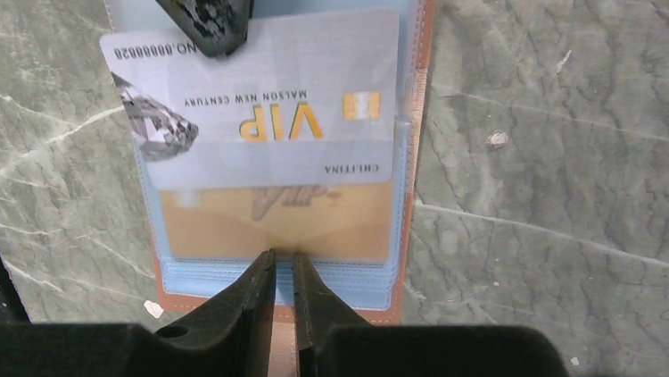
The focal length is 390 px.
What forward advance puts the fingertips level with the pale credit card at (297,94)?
The pale credit card at (297,94) is 0.028 m ahead.
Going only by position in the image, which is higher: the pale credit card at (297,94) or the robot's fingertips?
The pale credit card at (297,94) is higher in the image.
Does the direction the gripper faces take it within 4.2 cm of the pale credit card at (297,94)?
No.
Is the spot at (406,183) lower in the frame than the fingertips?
No.
